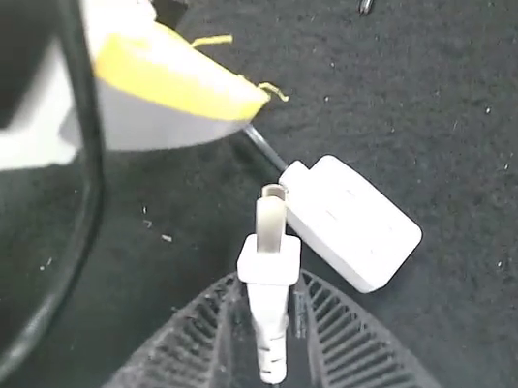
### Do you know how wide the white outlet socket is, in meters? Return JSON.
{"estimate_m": 0.032}

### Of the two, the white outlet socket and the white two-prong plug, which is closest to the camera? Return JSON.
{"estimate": "white two-prong plug"}

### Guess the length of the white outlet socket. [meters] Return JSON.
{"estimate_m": 0.054}

